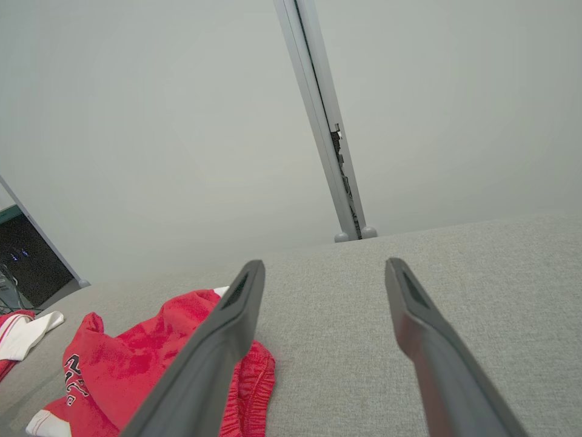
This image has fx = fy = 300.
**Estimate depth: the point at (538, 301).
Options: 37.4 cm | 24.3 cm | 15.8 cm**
24.3 cm

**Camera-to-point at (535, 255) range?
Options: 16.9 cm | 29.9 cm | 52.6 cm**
29.9 cm

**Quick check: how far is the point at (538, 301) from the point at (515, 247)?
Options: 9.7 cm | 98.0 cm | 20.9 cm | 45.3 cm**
9.7 cm

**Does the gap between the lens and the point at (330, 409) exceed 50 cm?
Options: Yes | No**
No

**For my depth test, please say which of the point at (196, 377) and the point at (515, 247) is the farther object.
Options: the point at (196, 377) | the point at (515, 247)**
the point at (515, 247)

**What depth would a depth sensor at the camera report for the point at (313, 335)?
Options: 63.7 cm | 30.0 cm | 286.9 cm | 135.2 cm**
30.0 cm

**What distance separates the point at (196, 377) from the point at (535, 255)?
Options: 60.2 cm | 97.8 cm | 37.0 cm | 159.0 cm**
37.0 cm

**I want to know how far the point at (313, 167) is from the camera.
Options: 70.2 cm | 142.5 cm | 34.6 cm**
70.2 cm

